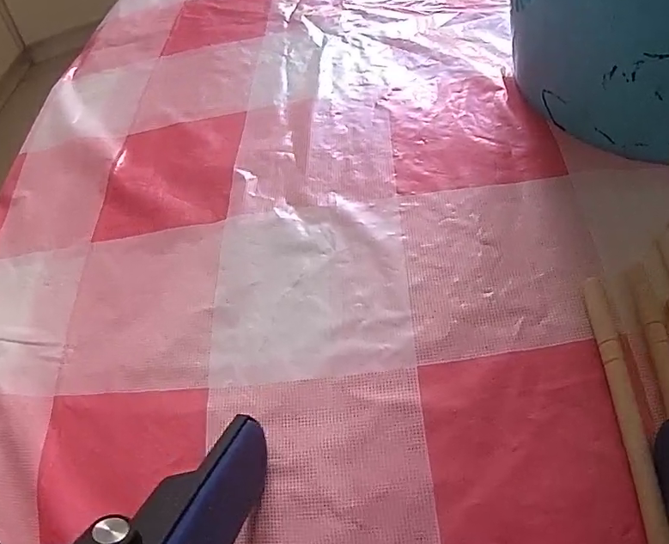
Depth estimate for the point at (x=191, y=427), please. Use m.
0.131 metres
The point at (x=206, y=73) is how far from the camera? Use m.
0.222 metres
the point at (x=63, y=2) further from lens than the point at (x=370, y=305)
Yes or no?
yes
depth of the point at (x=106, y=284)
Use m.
0.164 metres
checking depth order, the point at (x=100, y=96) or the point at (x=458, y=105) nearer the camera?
the point at (x=458, y=105)
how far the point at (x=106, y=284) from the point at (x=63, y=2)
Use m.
1.320 metres
